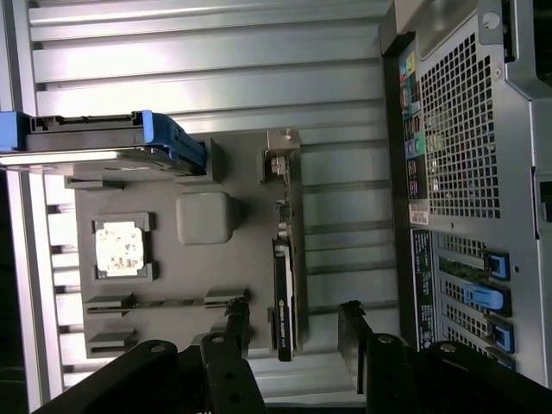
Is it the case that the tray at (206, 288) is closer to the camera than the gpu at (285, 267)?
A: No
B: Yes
A: No
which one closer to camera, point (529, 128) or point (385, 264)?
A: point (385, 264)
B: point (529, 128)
B: point (529, 128)
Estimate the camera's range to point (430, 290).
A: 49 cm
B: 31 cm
B: 31 cm
